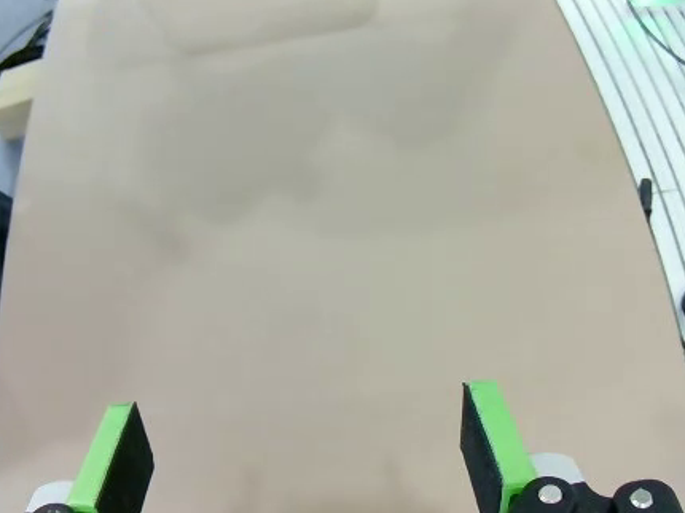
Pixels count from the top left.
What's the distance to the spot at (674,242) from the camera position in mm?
596 mm
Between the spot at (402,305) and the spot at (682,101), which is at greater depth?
the spot at (682,101)
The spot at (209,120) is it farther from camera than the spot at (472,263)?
yep
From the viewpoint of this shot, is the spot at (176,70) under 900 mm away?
yep
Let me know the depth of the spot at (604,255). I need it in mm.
458 mm
